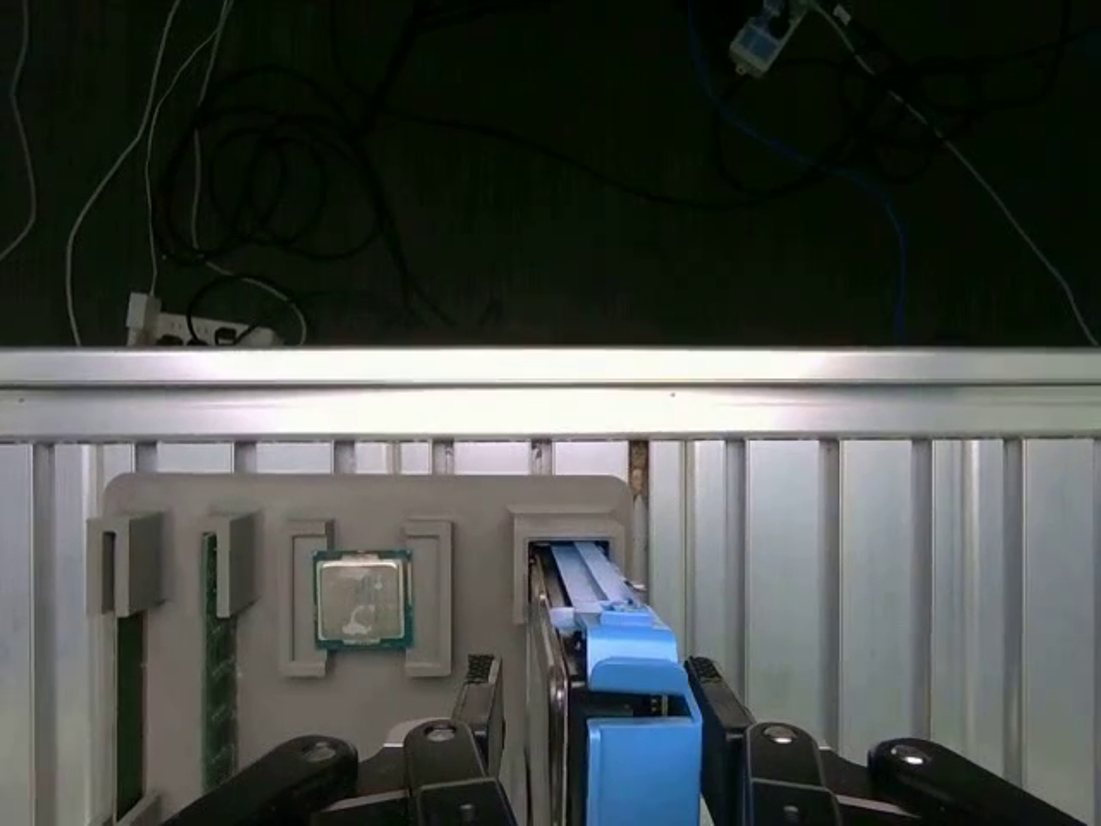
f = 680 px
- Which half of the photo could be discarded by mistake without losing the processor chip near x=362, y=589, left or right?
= right
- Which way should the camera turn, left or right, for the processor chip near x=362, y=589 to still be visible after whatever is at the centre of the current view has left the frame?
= left
